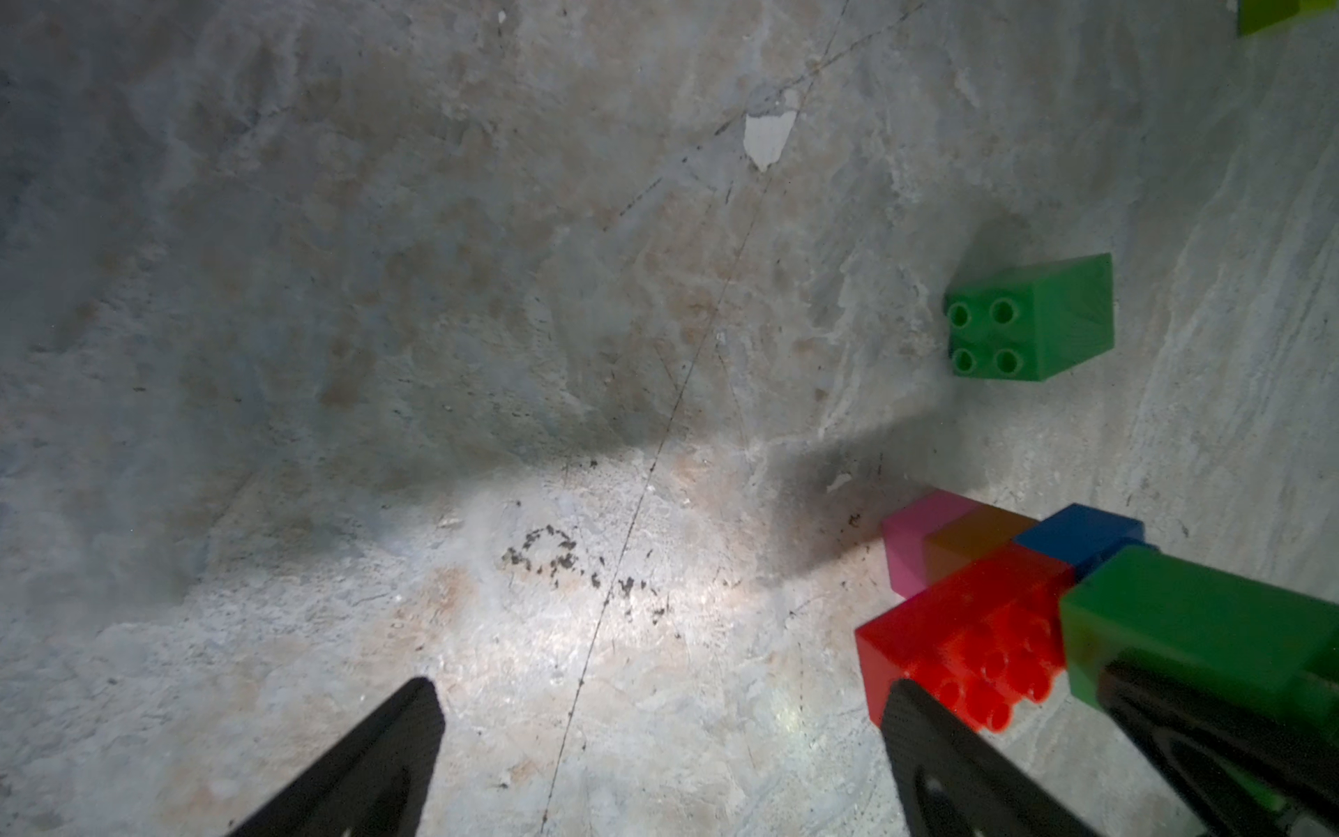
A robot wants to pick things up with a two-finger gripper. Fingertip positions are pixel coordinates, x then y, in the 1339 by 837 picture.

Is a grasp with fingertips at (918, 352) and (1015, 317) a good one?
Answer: No

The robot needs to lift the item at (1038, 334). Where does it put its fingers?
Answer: [[995, 243], [1006, 393]]

